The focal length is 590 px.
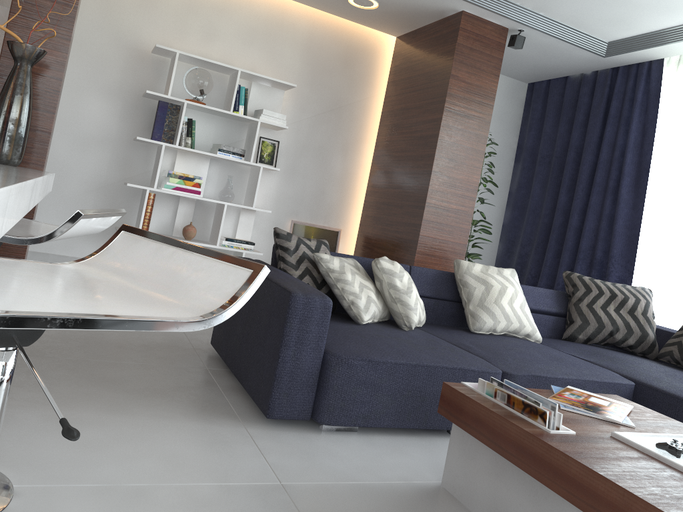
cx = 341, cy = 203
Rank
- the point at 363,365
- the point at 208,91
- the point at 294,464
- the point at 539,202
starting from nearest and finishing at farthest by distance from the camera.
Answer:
1. the point at 294,464
2. the point at 363,365
3. the point at 208,91
4. the point at 539,202

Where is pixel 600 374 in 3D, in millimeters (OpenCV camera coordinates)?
(1248, 823, 2837)

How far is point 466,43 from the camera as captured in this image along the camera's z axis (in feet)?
15.0

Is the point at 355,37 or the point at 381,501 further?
the point at 355,37

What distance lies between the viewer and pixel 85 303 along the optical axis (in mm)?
707

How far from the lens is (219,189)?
502cm

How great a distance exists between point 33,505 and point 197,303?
0.95 m

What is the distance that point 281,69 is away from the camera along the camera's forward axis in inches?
204

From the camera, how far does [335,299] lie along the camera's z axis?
3.00 meters

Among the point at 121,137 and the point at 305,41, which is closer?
the point at 121,137

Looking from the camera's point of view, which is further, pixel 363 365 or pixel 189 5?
pixel 189 5

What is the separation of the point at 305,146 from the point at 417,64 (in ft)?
3.99

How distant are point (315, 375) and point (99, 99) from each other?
3328 millimetres

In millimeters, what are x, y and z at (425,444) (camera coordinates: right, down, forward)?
(324, 932, 2279)

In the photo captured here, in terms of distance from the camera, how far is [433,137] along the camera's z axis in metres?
4.57

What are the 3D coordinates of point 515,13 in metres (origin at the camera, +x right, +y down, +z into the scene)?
(1.29, -1.42, 4.38)

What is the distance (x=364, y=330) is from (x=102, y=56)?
129 inches

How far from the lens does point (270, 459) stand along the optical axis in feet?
6.15

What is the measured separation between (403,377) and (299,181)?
3203mm

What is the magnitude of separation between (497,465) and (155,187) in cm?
347

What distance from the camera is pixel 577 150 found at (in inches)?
212

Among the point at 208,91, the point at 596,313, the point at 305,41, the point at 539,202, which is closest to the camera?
the point at 596,313

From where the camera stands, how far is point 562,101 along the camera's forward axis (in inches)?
225
